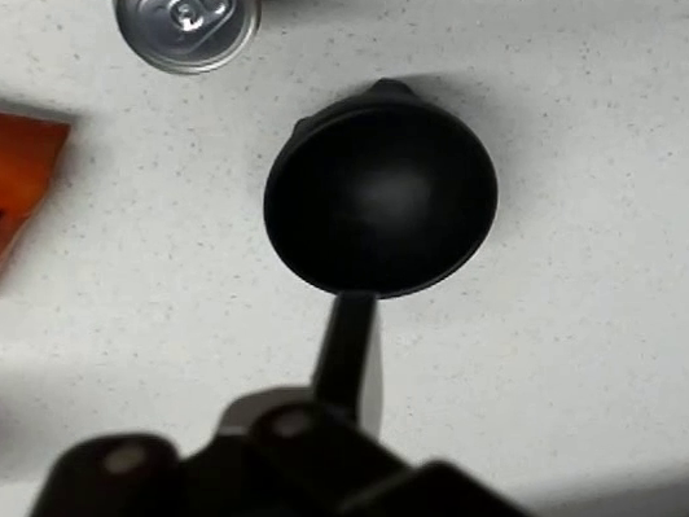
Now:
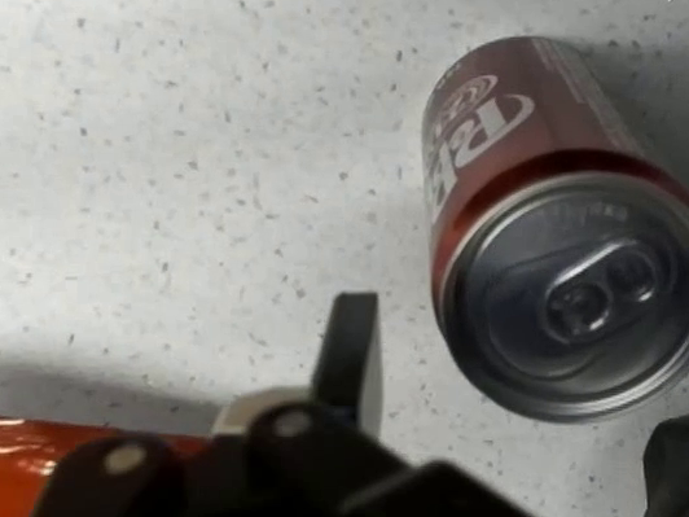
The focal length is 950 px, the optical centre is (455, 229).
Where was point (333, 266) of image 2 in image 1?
[81, 10]
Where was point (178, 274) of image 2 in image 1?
out of view
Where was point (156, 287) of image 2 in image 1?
out of view
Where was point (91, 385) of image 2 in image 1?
out of view
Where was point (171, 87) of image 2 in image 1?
out of view
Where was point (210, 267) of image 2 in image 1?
out of view
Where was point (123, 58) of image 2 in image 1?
out of view
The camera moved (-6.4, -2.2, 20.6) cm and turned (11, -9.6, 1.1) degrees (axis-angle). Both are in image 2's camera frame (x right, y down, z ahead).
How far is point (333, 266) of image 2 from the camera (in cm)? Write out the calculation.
Match in image 1: (81, 10)
Lens distortion: small
Without the rotation = (81, 10) rotated by (-11, 9.6, -1.1) degrees = (260, 208)
Shift in x = 260 - 333 = -73 px
Pixels from centre = 260 - 455 = -195 px
Depth = (focal length * move right - pixels from centre * move ahead) / shift = (950 * (-6.4) - (-195) * 20.6) / (-73) = (-6080 - (-4017)) / (-73) = -2063 / (-73) = 28.3 cm
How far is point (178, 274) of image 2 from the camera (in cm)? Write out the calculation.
Match in image 1: out of view, so can't triangulate
Depth by eye ≈ 28.4 cm
